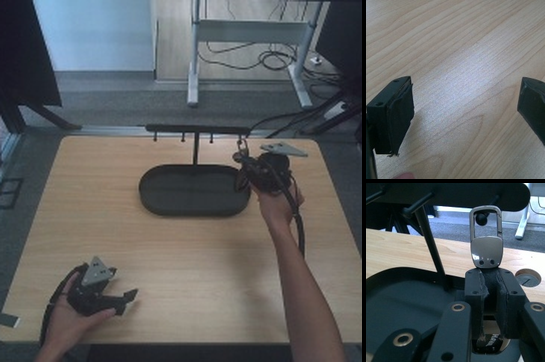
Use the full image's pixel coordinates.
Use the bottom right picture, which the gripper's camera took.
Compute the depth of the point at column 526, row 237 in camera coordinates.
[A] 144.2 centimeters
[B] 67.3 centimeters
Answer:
[A]
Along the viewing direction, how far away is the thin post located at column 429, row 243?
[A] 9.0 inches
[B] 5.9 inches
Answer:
[A]
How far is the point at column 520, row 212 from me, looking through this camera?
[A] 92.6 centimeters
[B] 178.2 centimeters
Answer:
[B]
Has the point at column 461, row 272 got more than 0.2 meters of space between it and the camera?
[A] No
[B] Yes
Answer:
[B]
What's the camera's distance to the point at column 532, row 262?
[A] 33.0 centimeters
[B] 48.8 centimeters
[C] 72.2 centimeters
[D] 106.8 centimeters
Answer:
[A]
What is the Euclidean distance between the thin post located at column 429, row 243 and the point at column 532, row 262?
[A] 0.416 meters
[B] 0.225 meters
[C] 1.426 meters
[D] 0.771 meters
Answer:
[B]
